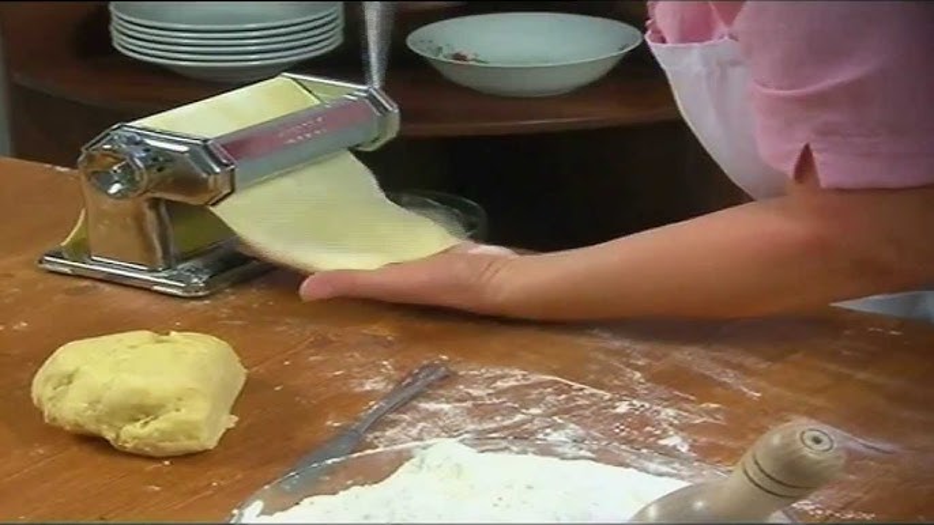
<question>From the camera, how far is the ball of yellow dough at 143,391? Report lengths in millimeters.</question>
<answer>1318</answer>
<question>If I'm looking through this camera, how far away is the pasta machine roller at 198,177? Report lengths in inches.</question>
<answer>59.3</answer>
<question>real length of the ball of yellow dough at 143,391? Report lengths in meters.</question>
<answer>0.112</answer>
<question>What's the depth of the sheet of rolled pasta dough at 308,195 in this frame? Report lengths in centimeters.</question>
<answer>156.4</answer>
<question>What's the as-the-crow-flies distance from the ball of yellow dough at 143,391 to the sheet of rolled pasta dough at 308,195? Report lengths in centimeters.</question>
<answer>28.1</answer>
